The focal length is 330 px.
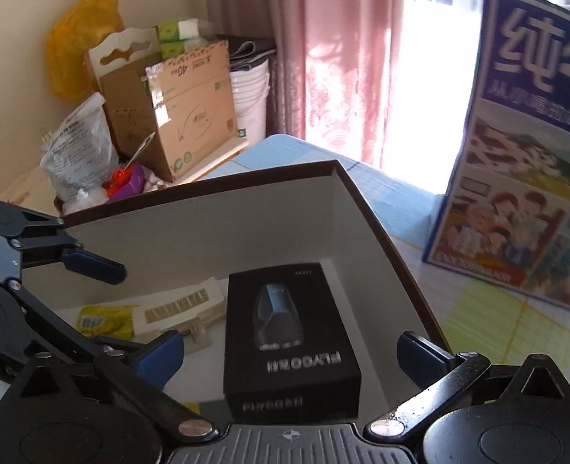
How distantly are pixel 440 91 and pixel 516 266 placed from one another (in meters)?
1.136

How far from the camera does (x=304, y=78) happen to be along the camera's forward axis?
1.303 m

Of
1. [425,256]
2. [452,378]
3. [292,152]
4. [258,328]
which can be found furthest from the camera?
[292,152]

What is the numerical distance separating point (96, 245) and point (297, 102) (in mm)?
1282

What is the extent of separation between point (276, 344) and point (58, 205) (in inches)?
38.53

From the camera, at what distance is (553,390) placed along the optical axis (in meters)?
0.056

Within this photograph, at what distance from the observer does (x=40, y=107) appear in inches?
42.68

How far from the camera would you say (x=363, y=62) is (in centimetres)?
114.7

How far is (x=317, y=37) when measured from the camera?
116.9cm

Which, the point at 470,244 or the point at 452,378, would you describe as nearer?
the point at 452,378

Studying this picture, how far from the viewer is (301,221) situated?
0.284m

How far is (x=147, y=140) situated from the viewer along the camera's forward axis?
2.990 ft

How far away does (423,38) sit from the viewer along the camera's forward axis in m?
1.028

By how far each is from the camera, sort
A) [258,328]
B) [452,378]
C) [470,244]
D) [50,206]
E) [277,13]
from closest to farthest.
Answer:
[452,378] < [258,328] < [470,244] < [50,206] < [277,13]

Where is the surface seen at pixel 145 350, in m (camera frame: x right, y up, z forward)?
(-0.047, -0.039, 0.097)

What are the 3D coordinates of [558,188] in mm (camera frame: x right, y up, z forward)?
(222, 40, 195)

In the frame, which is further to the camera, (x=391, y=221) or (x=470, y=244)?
(x=391, y=221)

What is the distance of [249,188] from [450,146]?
128.8 cm

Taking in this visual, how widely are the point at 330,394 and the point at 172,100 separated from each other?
97.9cm

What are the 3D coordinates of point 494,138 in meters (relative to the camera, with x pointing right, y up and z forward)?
(0.159, 0.074, 0.206)

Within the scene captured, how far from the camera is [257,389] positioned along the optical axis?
164mm

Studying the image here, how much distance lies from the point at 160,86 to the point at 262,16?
2.444 feet
